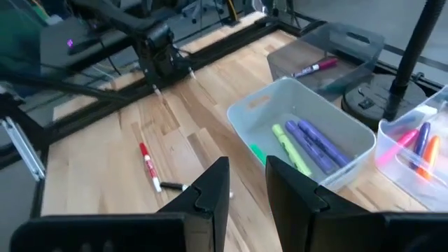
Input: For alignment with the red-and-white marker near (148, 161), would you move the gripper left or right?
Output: Left.
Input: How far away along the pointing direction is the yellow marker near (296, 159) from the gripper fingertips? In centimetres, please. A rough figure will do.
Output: About 22 centimetres.
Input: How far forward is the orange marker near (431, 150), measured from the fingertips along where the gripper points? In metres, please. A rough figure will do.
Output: About 0.20 metres.
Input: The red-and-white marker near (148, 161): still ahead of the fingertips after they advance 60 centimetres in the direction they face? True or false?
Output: False.
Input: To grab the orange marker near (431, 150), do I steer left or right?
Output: Right.
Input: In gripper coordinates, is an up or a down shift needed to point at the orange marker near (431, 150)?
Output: Down.
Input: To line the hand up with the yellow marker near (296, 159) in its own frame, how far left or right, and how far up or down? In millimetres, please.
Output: 99 millimetres right, 122 millimetres down.
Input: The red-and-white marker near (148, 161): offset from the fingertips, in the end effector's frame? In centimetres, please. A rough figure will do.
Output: 17 centimetres left, 17 centimetres down, 30 centimetres forward.
